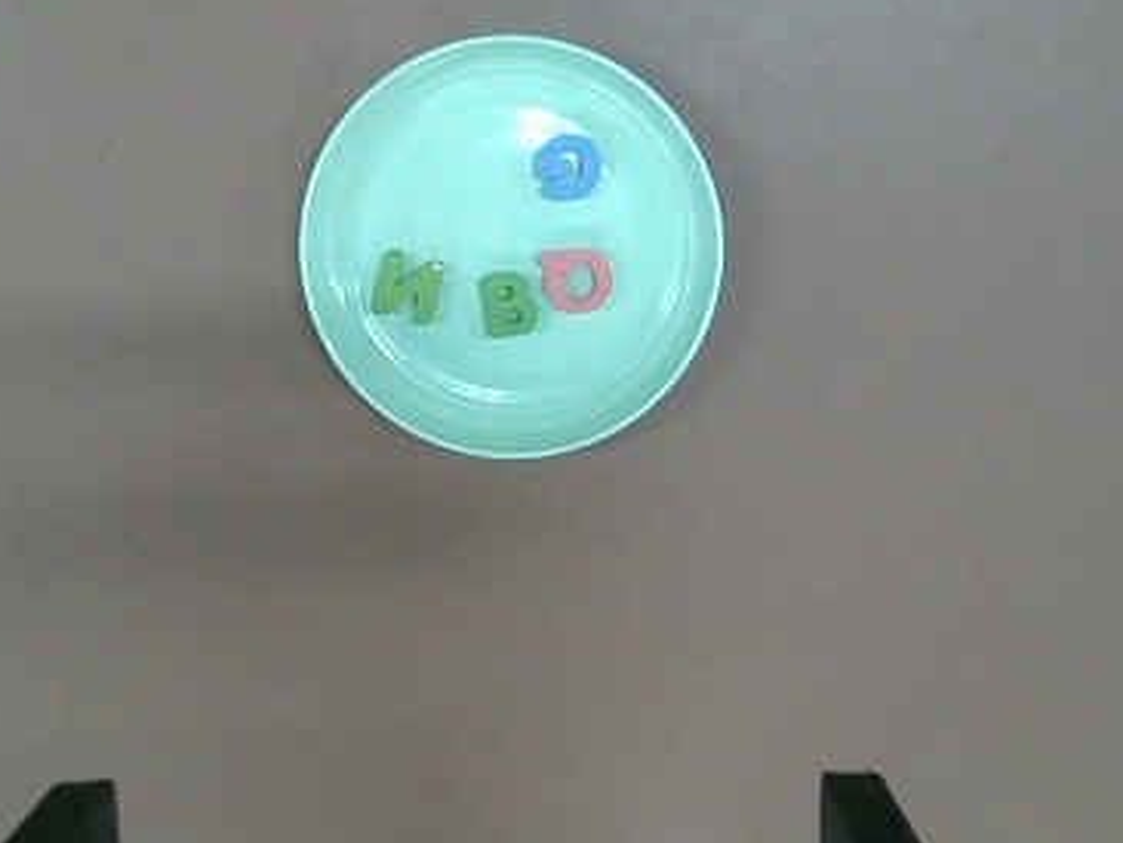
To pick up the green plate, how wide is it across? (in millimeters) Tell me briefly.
Looks like 197 mm.
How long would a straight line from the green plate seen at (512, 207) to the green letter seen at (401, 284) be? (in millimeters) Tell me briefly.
Roughly 65 mm.
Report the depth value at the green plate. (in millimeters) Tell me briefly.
Maybe 573 mm.
